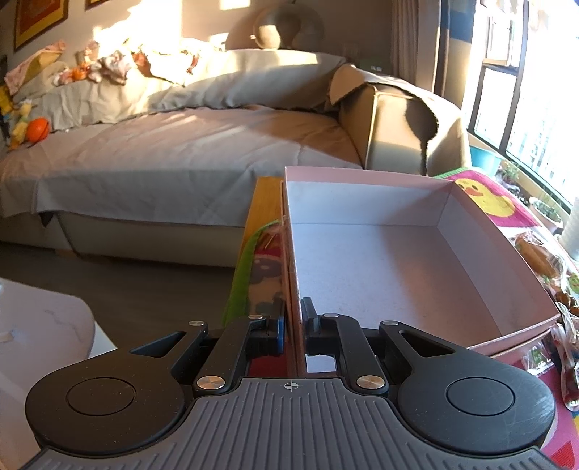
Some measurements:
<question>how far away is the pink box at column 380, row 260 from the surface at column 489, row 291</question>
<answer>Close to 11.3 cm.</answer>
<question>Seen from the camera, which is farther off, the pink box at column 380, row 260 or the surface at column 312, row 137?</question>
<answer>The surface at column 312, row 137 is the more distant one.</answer>
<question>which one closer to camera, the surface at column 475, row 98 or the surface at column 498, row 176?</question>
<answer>The surface at column 498, row 176 is the nearer one.</answer>
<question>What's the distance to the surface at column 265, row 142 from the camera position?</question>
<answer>Somewhere near 71.0 cm.</answer>
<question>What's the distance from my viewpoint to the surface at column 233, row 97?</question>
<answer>About 105.9 cm from the camera.</answer>
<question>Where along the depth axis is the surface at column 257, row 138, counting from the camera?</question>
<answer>The depth is 73.0 cm.</answer>
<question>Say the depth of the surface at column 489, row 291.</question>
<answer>19.6 cm or so.</answer>
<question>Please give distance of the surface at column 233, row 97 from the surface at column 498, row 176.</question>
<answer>My estimate is 236.3 cm.</answer>
